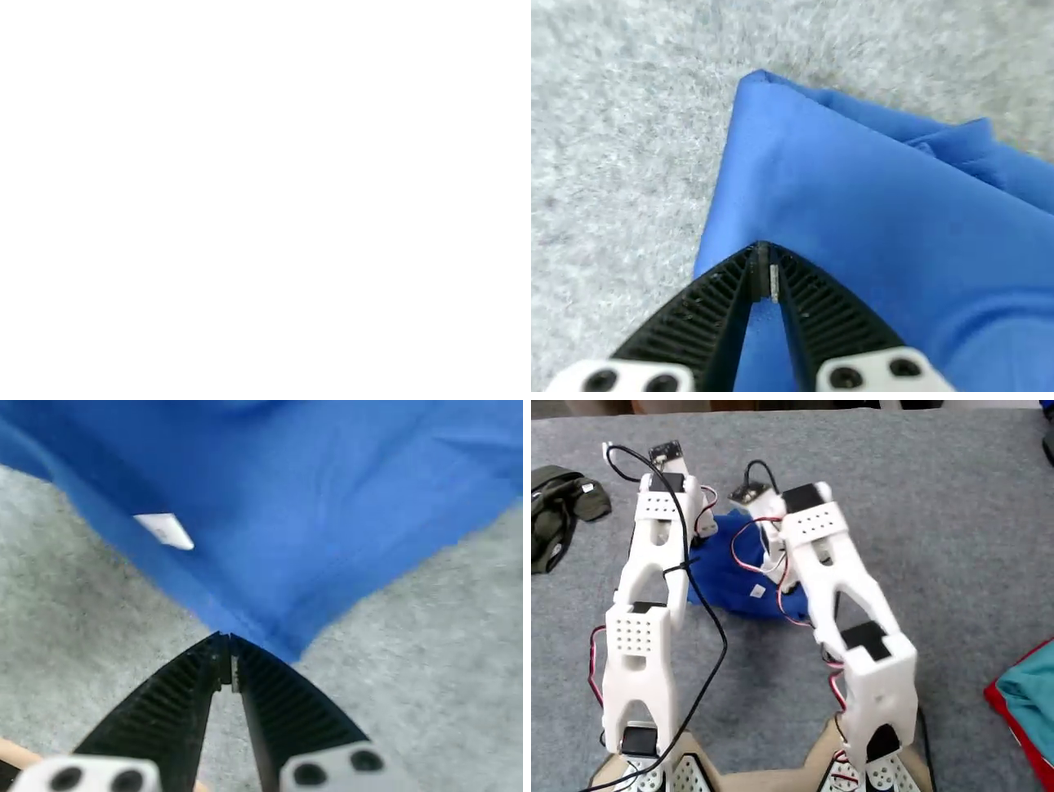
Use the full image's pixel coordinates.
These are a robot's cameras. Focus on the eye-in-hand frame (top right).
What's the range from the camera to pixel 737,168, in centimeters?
That's 13.1 centimeters.

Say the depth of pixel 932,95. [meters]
Around 0.154 meters.

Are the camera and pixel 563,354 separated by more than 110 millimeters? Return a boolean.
true

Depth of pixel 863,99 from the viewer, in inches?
Estimated at 5.9 inches.

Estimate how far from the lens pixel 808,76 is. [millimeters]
That's 147 millimeters.

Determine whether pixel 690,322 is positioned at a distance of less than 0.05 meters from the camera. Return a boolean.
false

